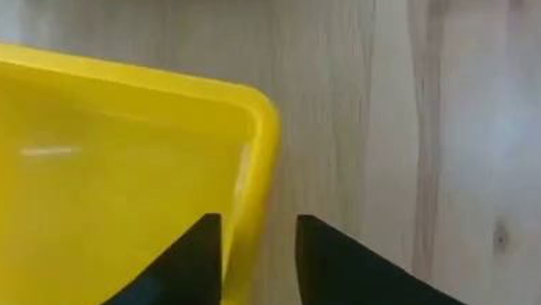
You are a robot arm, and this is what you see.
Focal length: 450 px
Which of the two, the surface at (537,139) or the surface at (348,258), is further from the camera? surface at (537,139)
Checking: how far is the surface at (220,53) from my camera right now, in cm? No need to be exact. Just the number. 32
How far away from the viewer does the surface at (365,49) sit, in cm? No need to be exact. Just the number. 30
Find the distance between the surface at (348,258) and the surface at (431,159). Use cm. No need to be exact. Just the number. 23
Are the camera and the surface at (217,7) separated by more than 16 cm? Yes.
